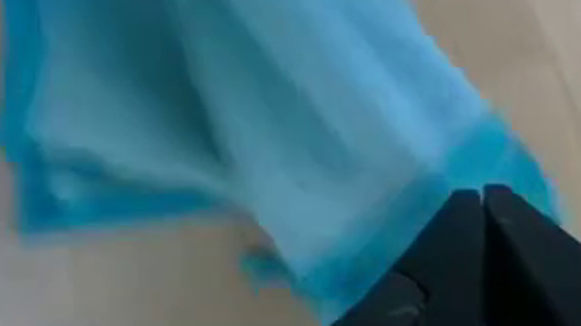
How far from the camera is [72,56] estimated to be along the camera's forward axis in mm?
172

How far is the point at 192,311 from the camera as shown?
17.2 cm

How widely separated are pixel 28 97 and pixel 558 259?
0.145m

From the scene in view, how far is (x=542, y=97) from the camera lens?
185 millimetres

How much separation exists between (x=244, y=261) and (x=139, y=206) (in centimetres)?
3.0

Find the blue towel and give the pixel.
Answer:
(220, 66)

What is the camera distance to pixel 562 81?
0.612 feet

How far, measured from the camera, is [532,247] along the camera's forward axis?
7.9 cm

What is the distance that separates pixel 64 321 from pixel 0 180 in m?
0.038

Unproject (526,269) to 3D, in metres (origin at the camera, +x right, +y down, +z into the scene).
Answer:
(0.028, 0.013, 0.073)

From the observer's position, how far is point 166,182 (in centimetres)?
16.9

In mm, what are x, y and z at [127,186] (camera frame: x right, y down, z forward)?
(-40, 6, 174)

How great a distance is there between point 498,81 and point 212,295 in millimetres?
101

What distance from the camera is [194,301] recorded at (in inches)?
6.78

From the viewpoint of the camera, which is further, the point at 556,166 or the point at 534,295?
the point at 556,166

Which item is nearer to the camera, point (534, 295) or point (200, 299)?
point (534, 295)

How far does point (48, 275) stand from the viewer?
172 mm

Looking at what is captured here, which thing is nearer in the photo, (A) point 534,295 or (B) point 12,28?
(A) point 534,295
